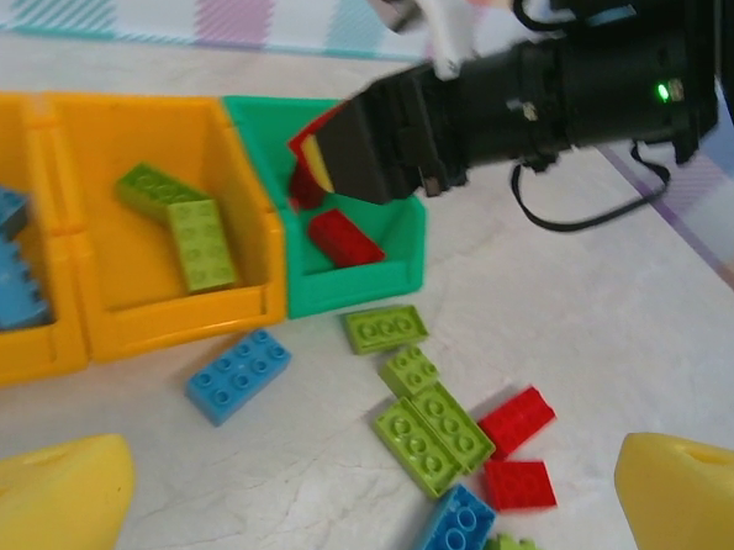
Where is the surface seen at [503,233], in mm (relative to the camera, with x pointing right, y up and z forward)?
(151, 46, 534)

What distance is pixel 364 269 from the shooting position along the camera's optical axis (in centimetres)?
36.4

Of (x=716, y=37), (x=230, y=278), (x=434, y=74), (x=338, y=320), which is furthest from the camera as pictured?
(x=338, y=320)

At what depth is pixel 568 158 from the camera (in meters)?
0.705

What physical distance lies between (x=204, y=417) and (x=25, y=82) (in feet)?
1.142

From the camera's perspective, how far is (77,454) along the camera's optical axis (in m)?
0.080

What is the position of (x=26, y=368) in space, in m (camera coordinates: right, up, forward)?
(-0.181, -0.050, 0.256)

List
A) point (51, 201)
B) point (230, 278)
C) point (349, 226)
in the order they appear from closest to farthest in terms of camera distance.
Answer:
1. point (51, 201)
2. point (230, 278)
3. point (349, 226)

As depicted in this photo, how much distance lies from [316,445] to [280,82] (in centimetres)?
42.1

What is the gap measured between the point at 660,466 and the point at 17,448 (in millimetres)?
306

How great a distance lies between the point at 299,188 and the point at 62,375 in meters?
0.241

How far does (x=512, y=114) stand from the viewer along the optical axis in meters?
0.227

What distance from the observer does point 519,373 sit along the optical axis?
41.8cm

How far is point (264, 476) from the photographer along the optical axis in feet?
0.969

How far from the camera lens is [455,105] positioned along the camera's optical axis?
0.240 metres

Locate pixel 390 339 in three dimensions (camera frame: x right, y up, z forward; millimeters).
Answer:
(19, -51, 382)

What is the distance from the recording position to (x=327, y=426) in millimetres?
329

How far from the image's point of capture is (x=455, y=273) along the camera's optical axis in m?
0.467

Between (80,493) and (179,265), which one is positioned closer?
(80,493)

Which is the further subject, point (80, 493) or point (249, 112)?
point (249, 112)

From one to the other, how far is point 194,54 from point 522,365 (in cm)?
47.6

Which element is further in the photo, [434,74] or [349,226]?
[349,226]

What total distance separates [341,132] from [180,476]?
0.216 metres
